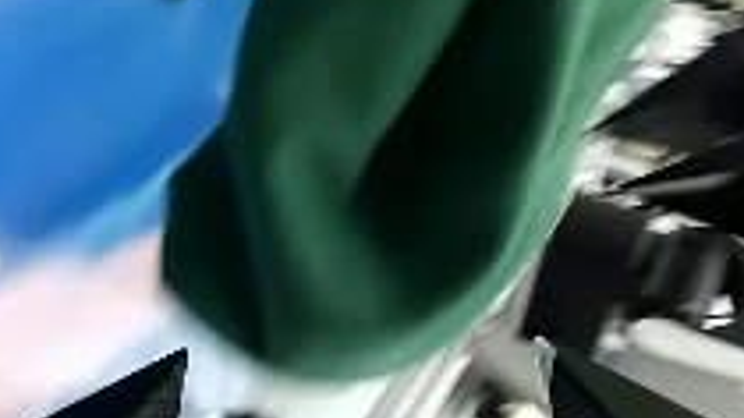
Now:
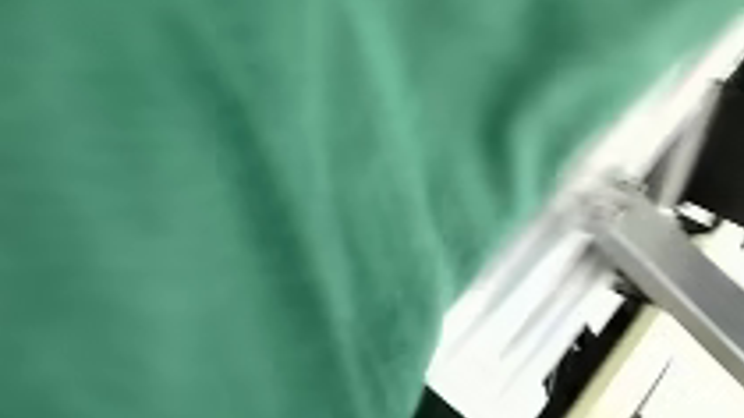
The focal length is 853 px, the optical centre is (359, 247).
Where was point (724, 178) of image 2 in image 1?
[554, 322]
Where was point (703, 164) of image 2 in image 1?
[538, 312]
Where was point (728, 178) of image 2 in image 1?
[557, 322]
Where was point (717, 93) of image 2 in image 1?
[546, 258]
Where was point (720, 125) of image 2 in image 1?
[549, 282]
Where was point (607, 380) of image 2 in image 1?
out of view
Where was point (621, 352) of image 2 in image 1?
out of view
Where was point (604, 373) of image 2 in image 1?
out of view
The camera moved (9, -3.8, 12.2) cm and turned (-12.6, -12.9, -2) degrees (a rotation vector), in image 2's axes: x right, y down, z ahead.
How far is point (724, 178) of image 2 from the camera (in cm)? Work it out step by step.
Match in image 1: (554, 322)
Lens distortion: small
Without the rotation = (554, 322) rotated by (12.6, 12.9, 2) degrees = (773, 142)
Disparity in x = 773 - 724 = 49 px
Pixels from centre = 773 - 359 = 414 px
Depth = (focal length * move right - pixels from centre * move ahead) / disparity = (853 * 9 - 414 * 12.2) / 49 = (7677 - 5050.8) / 49 = 2626.2 / 49 = 53.6 cm
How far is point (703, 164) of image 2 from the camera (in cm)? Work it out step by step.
Match in image 1: (538, 312)
Lens distortion: small
Without the rotation = (538, 312) rotated by (12.6, 12.9, 2) degrees = (756, 131)
Disparity in x = 756 - 703 = 53 px
Pixels from centre = 756 - 359 = 397 px
Depth = (focal length * move right - pixels from centre * move ahead) / disparity = (853 * 9 - 397 * 12.2) / 53 = (7677 - 4843.4) / 53 = 2833.6 / 53 = 53.5 cm
